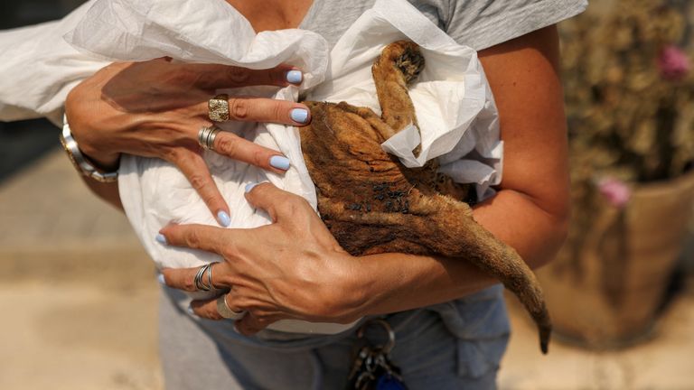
Input: Give me the depth of the injured animal.
Output: 864 mm.
Input: At what distance from the camera does the spot at pixel (317, 102) appear?
Output: 882 mm.
Input: Report the depth value at the spot at pixel (399, 135).
Output: 833 mm.
Input: Compute the depth of the spot at pixel (196, 260) in camera coordinates.
Output: 904 mm.
Input: Could you tell me how far apart the injured animal near (398, 190) and the spot at pixel (317, 102) really are?
Output: 93 mm.
Input: Please determine how far apart the spot at pixel (196, 260) and the spot at pixel (430, 97) are.
Output: 223 mm.
